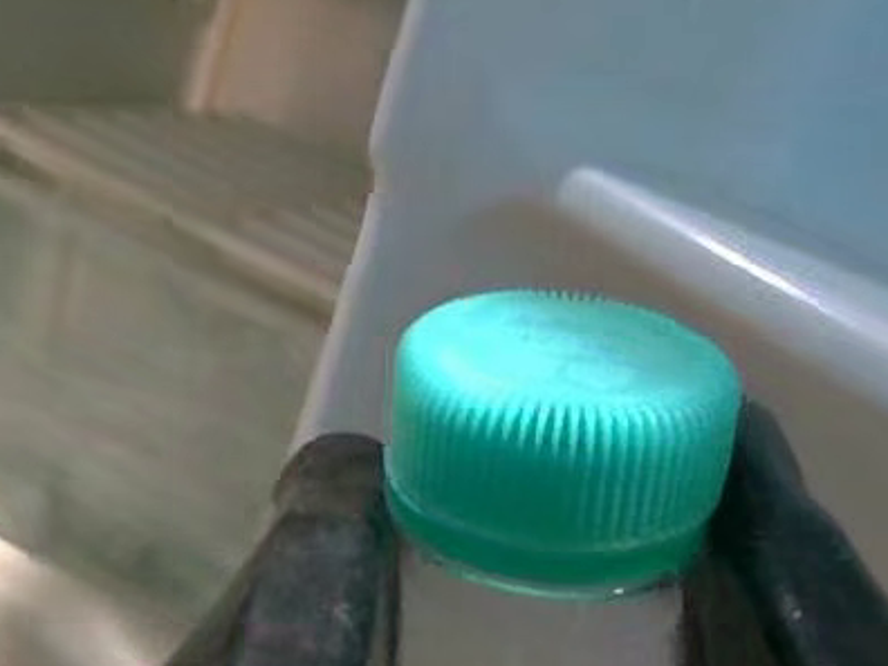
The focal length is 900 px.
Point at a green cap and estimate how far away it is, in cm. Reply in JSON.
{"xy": [557, 456], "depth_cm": 6.8}
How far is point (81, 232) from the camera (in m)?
0.460
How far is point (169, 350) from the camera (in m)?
0.463
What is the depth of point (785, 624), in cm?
6.3
